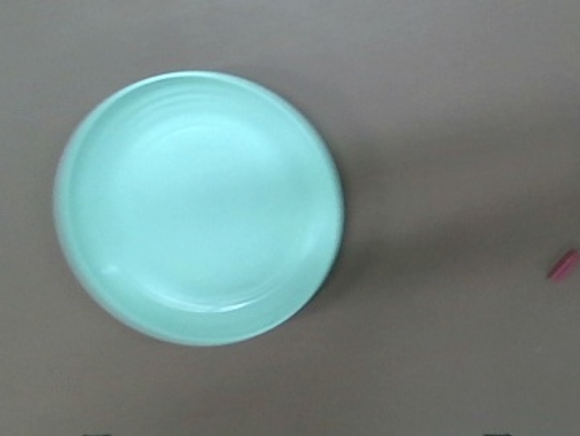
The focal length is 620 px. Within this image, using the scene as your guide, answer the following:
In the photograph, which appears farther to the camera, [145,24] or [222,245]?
[222,245]

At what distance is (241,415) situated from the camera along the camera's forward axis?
0.51 metres

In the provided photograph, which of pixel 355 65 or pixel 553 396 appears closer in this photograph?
pixel 355 65

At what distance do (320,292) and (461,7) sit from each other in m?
0.23

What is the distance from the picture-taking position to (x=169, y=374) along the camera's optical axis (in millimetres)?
506

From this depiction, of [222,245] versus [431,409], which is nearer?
[222,245]

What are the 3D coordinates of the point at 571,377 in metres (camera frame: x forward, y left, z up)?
(0.486, -0.227, -0.129)

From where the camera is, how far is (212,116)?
1.456 ft

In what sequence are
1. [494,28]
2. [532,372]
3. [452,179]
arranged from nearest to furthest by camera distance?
[494,28], [452,179], [532,372]

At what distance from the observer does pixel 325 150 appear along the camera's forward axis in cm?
45.2

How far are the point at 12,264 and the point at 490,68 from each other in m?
0.39

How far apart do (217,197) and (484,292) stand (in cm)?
21.6

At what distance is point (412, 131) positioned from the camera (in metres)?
0.45

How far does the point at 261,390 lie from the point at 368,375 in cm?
8.7

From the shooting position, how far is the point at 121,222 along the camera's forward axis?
46.9 centimetres

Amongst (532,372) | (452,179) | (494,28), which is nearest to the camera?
(494,28)

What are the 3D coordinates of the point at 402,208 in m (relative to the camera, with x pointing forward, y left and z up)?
(0.460, -0.084, 0.007)

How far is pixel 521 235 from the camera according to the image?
0.46m

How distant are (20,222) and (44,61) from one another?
0.12m

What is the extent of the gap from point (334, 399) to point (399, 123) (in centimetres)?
22.7

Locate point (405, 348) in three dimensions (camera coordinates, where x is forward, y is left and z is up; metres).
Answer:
(0.488, -0.092, -0.103)

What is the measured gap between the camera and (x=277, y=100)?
0.42 m

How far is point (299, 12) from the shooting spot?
0.43m
